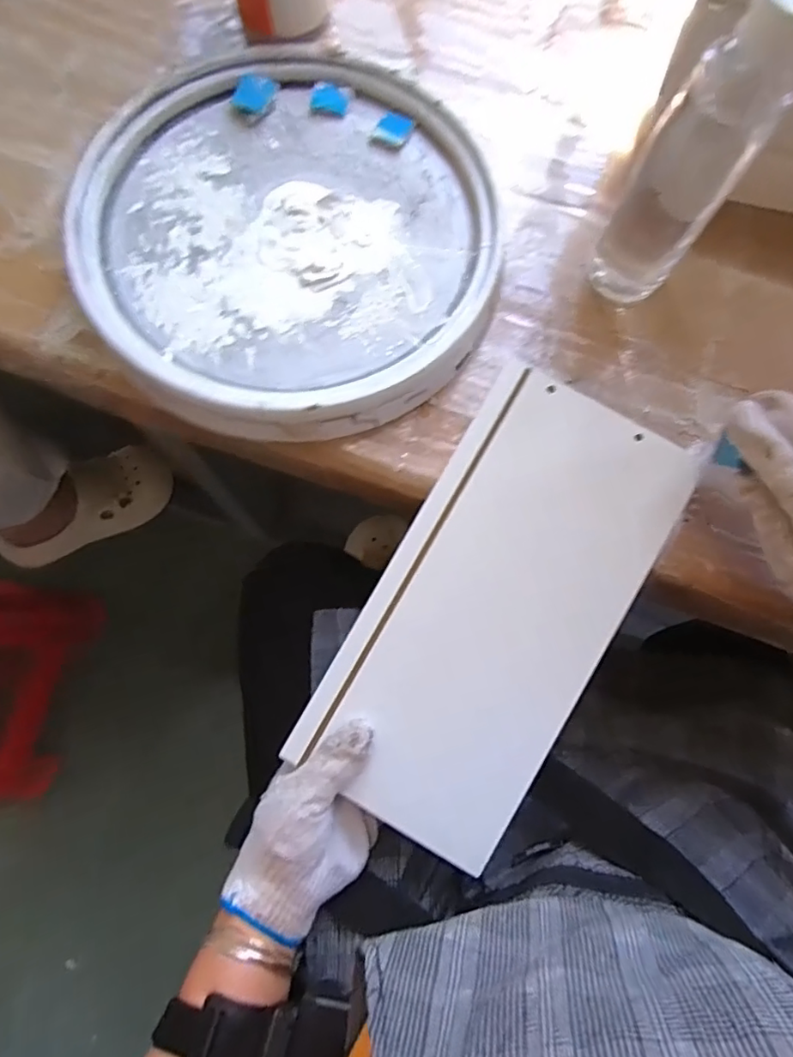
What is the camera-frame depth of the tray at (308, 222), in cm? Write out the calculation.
Opposite edges: (63, 244), (501, 244)
Actual size across the view: about 31.1 cm
Size in pixels = 501 - 63 = 438 px
Focal length: about 550 px
Depth = focal length * actual size / size in pixels = 550 * 31.1 / 438 = 39.1 cm
